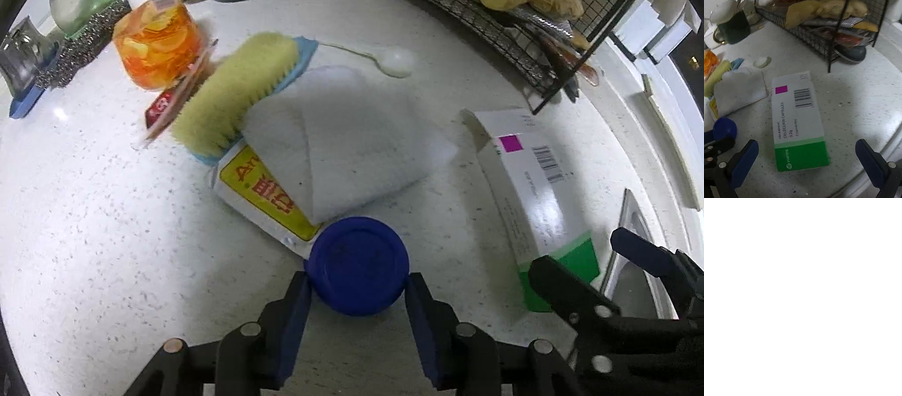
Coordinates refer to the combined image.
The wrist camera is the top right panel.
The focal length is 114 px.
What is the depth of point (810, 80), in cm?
16.4
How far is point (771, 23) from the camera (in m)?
0.241
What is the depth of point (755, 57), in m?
0.190
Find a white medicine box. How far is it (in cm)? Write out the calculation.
Location: (797, 117)
Edge pixels: (772, 126), (820, 118)
Apparent size = √((820 − 772)² + (126 − 118)²) = 49 px
Actual size ≈ 6.3 cm
Depth = focal length × actual size ÷ apparent size = 114 × 6.3 ÷ 49 = 14.7 cm
